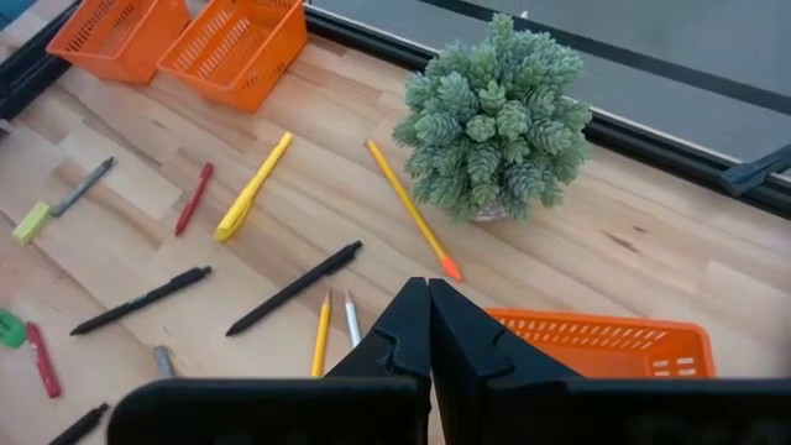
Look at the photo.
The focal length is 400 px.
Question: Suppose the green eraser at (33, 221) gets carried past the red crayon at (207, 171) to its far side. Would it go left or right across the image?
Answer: right

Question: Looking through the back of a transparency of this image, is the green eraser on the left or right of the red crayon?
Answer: right

